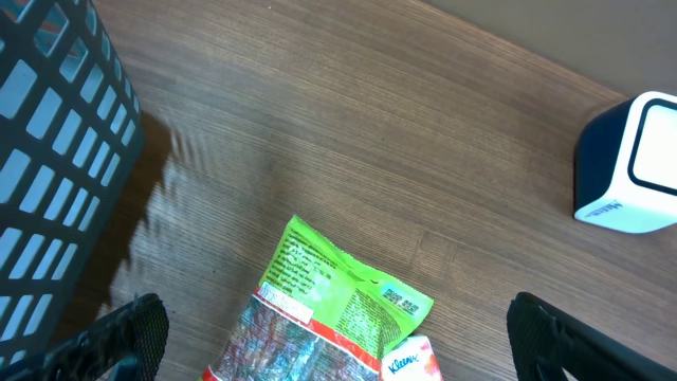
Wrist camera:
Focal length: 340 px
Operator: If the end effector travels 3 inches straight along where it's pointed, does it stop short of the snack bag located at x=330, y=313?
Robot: Yes.
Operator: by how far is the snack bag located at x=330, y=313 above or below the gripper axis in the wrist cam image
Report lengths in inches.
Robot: Down: 5.2 inches.
